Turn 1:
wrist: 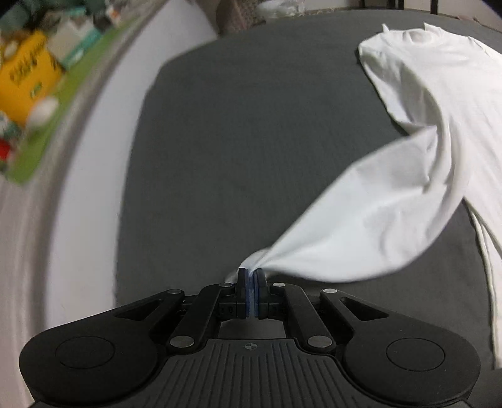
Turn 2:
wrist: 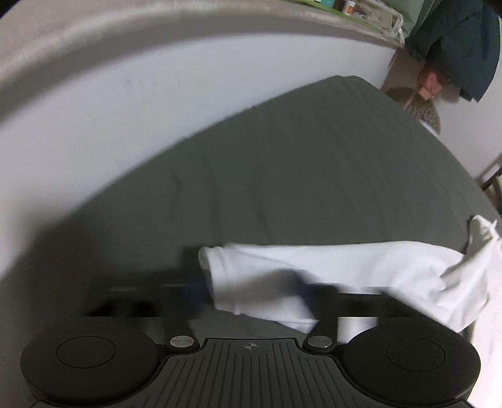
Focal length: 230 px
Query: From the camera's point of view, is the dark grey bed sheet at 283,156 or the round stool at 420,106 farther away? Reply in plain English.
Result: The more distant is the round stool.
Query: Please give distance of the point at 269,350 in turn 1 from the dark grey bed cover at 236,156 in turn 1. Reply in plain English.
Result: ~0.284 m
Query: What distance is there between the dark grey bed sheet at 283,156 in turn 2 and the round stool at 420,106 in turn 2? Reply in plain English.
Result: ~1.759 m
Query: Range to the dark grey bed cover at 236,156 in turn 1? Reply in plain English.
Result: About 0.320 m from the camera.
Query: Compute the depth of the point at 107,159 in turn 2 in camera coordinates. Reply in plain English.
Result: About 0.229 m from the camera.
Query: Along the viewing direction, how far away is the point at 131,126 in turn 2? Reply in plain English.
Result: Looks like 0.246 m.
